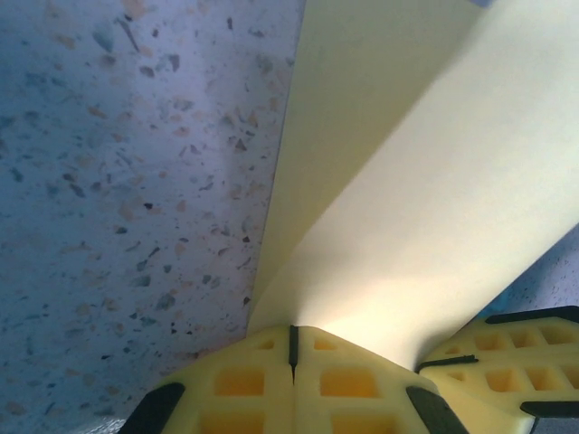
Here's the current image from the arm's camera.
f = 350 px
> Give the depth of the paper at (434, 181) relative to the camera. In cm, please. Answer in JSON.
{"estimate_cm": 10.3}
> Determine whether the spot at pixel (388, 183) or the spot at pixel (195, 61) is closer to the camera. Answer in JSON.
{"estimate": "spot at pixel (195, 61)"}
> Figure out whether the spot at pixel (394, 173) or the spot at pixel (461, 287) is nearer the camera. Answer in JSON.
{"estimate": "spot at pixel (394, 173)"}
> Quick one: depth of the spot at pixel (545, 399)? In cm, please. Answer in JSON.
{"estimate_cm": 11.1}
